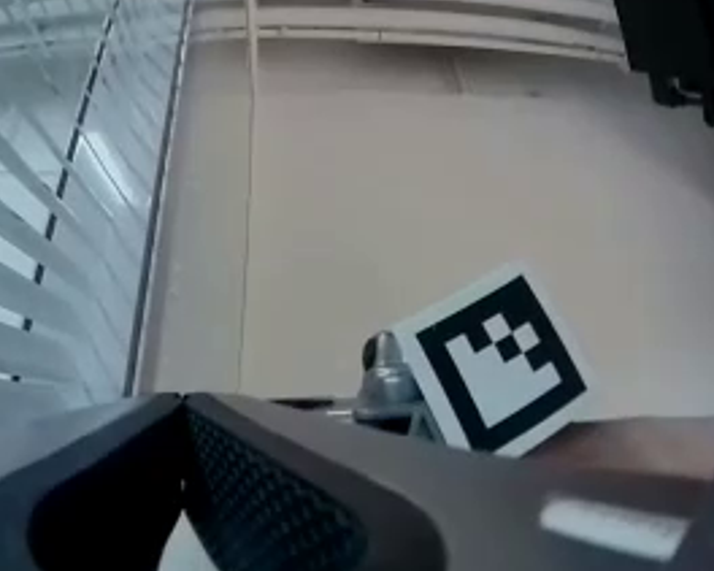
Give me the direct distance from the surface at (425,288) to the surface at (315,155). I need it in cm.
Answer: 82.1 centimetres.
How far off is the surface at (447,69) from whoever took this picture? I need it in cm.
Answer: 240.2 centimetres.
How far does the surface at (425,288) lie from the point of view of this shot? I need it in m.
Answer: 2.005 metres.
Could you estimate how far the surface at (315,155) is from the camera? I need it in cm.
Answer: 202.1 centimetres.
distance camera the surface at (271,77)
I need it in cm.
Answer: 209.2 centimetres.
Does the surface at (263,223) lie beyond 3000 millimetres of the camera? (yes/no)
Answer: No.
